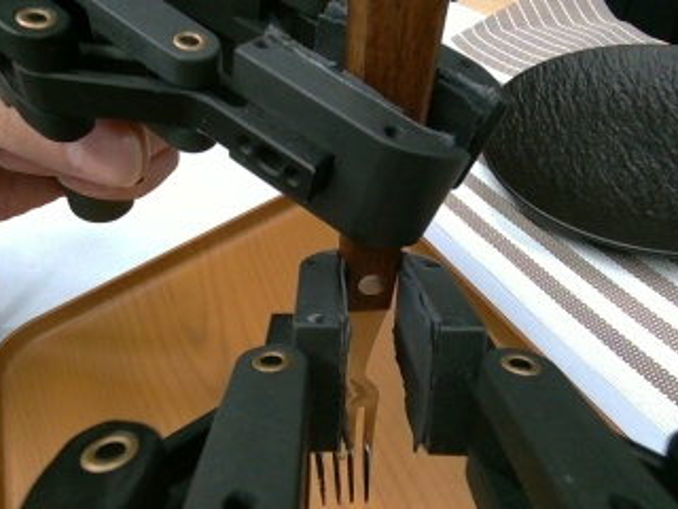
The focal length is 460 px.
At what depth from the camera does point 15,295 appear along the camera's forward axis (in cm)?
31.9

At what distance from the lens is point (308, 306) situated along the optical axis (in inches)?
2.96

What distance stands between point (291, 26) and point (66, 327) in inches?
10.28

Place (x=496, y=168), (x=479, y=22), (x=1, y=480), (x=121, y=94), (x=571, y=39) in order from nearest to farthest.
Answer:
(x=121, y=94) < (x=1, y=480) < (x=496, y=168) < (x=571, y=39) < (x=479, y=22)

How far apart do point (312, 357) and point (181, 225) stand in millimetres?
293

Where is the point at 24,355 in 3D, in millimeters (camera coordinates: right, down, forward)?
(-197, 63, 280)

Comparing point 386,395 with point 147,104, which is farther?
point 386,395

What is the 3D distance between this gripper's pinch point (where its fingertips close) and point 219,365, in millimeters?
169

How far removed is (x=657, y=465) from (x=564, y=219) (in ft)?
0.734

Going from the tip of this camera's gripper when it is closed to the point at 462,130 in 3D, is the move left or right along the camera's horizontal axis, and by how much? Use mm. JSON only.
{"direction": "right", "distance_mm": 21}

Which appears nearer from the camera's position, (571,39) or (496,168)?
(496,168)

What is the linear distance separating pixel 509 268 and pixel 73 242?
0.314 m

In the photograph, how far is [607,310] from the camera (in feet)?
0.805

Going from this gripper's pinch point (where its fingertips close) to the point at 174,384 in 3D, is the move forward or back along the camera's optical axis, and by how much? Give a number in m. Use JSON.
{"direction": "forward", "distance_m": 0.139}

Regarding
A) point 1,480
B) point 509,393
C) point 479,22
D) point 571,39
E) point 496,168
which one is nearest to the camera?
point 509,393

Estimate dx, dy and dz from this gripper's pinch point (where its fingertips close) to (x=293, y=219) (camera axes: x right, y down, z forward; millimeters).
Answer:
(-37, -31, 207)

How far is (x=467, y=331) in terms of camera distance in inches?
2.77

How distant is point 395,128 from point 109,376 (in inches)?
9.93

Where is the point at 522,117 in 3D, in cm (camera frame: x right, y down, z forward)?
(13.1, -9.8, 33.4)

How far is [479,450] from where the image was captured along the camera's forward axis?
7.2 centimetres

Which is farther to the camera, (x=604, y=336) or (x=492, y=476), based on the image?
(x=604, y=336)

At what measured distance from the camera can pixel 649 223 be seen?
0.260 m

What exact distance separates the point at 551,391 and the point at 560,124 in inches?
12.51

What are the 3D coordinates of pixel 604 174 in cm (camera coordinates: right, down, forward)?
(16.8, -5.0, 29.6)

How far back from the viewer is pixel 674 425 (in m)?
0.207

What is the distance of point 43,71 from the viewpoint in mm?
84

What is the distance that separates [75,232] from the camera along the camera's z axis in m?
0.354
